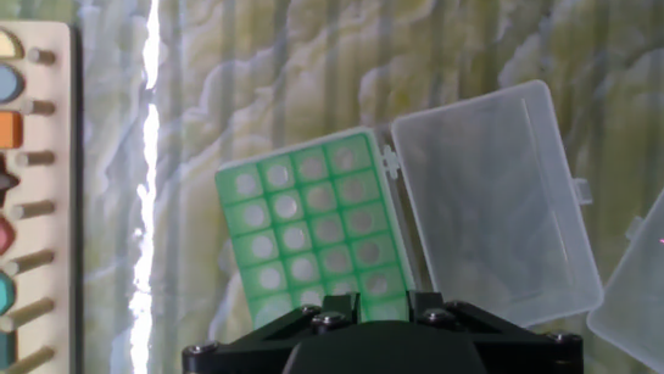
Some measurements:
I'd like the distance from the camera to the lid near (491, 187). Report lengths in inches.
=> Around 16.3 in.
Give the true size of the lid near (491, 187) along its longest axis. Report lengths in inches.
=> Around 6.9 in long.
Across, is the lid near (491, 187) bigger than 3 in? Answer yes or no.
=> yes
